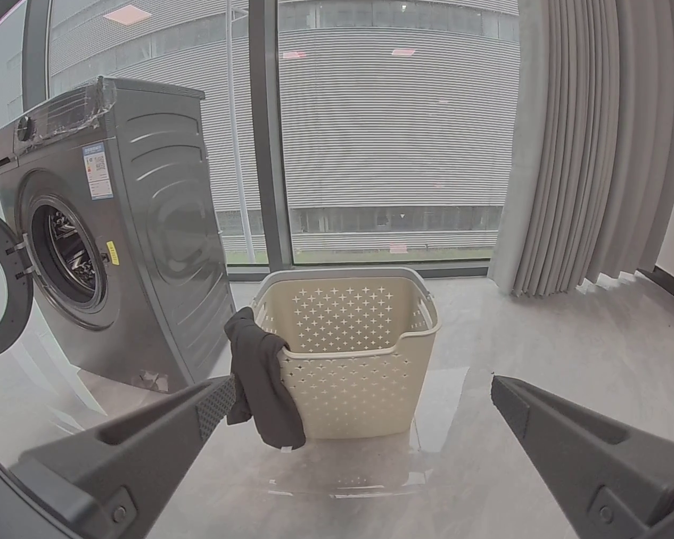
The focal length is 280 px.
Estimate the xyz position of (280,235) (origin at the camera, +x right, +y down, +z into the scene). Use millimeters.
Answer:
(-244, -145, 1184)

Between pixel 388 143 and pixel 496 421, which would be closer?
pixel 496 421

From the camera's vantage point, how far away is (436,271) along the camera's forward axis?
1.296 meters

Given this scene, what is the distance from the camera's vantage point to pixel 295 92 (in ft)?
3.273

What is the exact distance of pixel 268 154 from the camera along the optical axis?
100.6cm

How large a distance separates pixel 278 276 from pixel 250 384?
0.919 ft

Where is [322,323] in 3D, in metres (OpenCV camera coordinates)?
(-0.039, 0.146, 0.752)

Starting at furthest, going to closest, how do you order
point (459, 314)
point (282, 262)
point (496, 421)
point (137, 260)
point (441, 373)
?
1. point (282, 262)
2. point (459, 314)
3. point (441, 373)
4. point (496, 421)
5. point (137, 260)

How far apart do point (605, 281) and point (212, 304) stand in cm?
186.0

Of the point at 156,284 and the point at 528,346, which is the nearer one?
the point at 156,284

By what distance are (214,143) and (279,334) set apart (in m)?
0.900

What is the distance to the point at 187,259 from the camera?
71.6 cm

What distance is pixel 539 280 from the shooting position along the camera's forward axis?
103.7 cm

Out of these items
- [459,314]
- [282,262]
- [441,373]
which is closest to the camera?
[441,373]

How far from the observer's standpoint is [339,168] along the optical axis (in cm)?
114.2

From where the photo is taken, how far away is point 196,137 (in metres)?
0.704

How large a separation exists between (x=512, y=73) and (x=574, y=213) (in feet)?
2.158

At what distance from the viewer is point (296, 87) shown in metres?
0.988

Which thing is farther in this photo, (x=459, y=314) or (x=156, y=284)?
(x=459, y=314)

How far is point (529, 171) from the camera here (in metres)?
0.842

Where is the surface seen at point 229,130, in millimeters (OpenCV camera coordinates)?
(-475, -589, 1066)

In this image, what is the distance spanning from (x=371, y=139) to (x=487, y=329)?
0.891 metres

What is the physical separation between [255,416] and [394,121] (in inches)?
43.64
